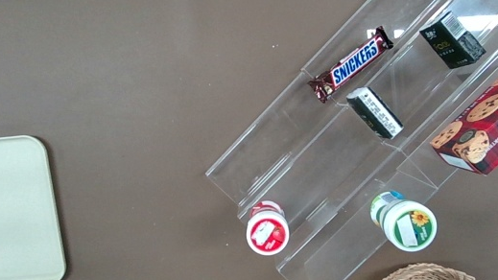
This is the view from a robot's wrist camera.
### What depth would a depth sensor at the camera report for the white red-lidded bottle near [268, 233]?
The white red-lidded bottle near [268, 233] sits about 17.0 inches away.

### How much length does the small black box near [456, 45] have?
It measures roughly 2.7 inches.

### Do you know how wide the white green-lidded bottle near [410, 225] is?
That'd be about 1.9 inches.

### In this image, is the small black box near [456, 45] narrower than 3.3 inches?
yes

